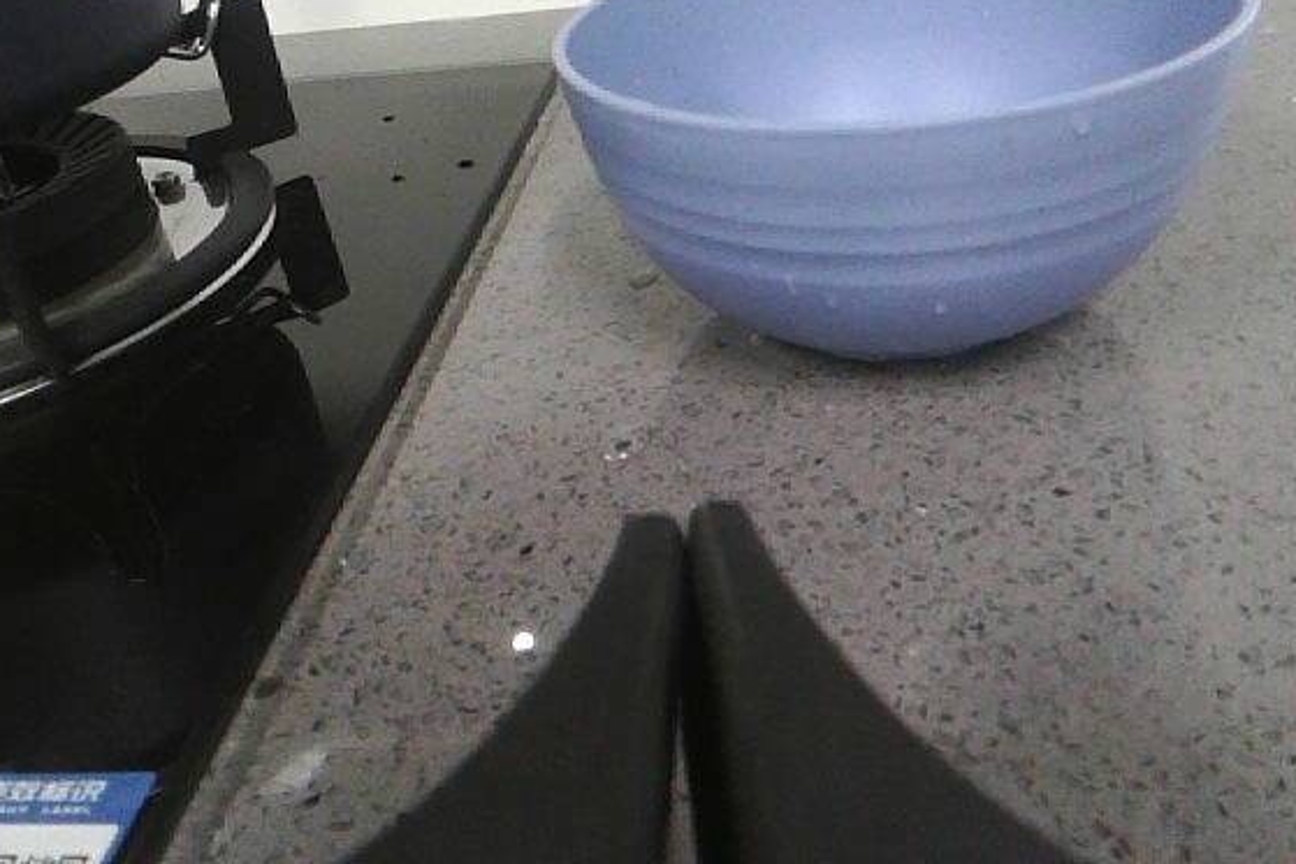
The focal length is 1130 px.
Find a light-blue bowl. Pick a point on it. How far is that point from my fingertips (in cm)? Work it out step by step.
Where the fingertips would meet: pixel (699, 592), depth ≈ 11.7 cm
Light-blue bowl: pixel (914, 135), depth ≈ 18.8 cm
Ahead = object depth − fingertip depth = 18.8 − 11.7 = 7.1 cm
Right of the fingertips ≈ 3.6 cm
Down from the fingertips ≈ -5.6 cm
Total distance = √(ahead² + right² + down²) = √(7.1² + 3.6² + (-5.6)²) = 9.7 cm
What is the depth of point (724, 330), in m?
0.281
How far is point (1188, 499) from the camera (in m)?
0.210
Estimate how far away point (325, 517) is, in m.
0.228
